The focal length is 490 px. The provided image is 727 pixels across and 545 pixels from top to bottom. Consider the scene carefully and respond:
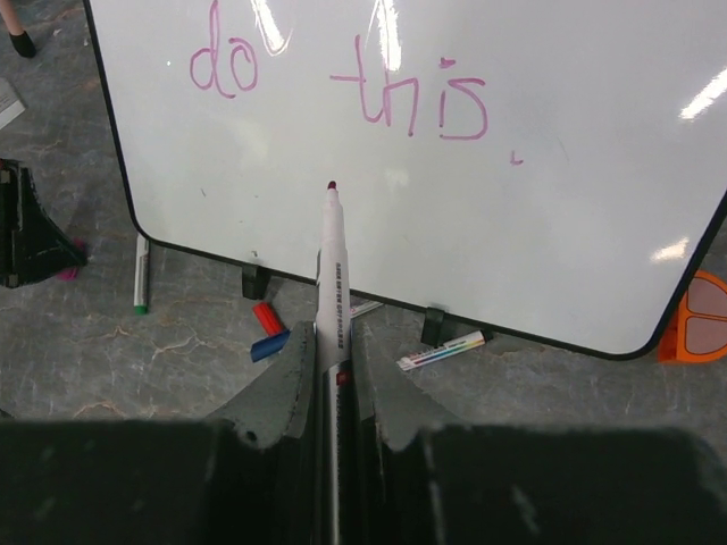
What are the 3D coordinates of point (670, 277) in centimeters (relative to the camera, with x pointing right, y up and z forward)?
(18.1, -0.3, 29.5)

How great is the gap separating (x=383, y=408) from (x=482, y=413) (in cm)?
31.1

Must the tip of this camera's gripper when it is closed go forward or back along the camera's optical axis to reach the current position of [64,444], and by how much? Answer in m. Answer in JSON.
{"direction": "back", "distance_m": 0.116}

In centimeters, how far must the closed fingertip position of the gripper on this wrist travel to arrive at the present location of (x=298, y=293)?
27.3

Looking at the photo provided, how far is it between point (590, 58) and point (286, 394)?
249 millimetres

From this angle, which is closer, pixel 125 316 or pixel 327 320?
pixel 327 320

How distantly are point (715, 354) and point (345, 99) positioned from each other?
29.0 cm

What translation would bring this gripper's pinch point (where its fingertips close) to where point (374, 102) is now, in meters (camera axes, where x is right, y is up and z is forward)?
(0.014, 0.123, 0.155)

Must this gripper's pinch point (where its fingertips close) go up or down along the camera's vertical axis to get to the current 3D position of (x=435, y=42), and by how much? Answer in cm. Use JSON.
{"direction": "up", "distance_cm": 14.6}

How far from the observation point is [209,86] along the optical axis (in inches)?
13.22

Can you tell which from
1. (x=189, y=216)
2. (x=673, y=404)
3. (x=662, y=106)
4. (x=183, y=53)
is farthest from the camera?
(x=189, y=216)

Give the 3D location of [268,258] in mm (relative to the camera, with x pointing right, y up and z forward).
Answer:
(-78, 12, 397)

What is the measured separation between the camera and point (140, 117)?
36.7 centimetres

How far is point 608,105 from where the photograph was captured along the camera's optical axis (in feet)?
0.861

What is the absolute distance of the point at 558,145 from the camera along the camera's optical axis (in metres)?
0.281

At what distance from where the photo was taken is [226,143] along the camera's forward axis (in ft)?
1.166

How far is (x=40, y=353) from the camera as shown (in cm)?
44.6

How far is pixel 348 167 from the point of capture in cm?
33.3

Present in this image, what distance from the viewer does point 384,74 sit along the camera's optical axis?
29.4 cm

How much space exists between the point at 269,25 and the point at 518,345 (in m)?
0.284

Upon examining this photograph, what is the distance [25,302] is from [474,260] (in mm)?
427

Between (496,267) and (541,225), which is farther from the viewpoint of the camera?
(496,267)

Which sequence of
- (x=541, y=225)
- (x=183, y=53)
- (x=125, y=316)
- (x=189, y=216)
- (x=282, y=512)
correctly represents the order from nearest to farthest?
(x=282, y=512)
(x=541, y=225)
(x=183, y=53)
(x=189, y=216)
(x=125, y=316)

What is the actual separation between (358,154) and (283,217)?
0.270 ft

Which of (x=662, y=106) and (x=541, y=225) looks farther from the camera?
(x=541, y=225)

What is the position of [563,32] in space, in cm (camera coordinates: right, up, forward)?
(10.2, 12.2, 25.3)

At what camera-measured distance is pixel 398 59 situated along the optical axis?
287mm
